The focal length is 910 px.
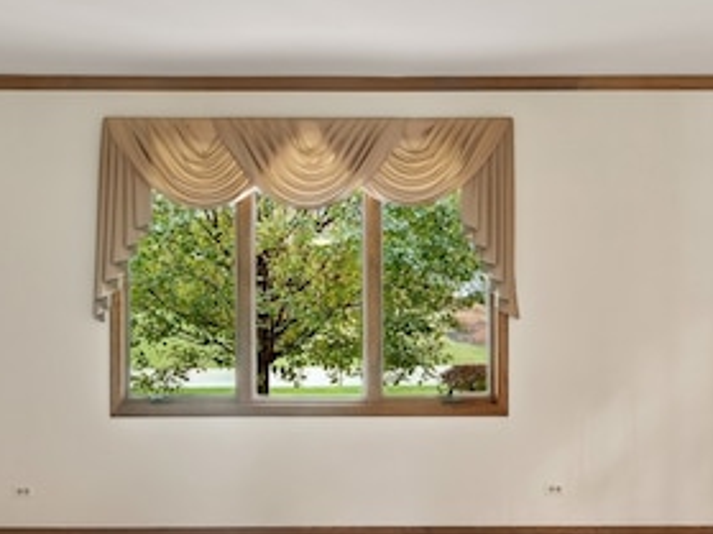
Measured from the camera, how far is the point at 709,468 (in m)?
5.55

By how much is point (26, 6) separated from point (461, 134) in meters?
2.57

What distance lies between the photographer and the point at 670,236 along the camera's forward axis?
5.62m

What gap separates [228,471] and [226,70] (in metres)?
2.42

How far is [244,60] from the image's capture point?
17.1 ft

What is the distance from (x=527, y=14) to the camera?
172 inches

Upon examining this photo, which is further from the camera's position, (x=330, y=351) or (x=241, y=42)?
(x=330, y=351)

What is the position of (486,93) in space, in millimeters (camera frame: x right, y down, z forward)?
(803, -1065, 5637)

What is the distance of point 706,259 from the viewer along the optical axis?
221 inches

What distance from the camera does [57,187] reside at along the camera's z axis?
556cm

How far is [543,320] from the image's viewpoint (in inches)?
220

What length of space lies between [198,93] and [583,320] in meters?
2.76

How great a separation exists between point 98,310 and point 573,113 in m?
3.15

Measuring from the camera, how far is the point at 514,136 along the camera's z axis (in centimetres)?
563

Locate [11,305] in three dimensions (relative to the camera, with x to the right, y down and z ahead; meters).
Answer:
(-2.11, 0.24, 5.52)

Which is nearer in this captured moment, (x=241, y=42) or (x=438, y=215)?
(x=241, y=42)

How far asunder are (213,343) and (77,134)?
1.53 m

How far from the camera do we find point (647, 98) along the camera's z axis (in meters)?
5.64

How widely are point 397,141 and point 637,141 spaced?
149 centimetres

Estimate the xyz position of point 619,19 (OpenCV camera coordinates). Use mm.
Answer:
(1281, -1202, 4472)
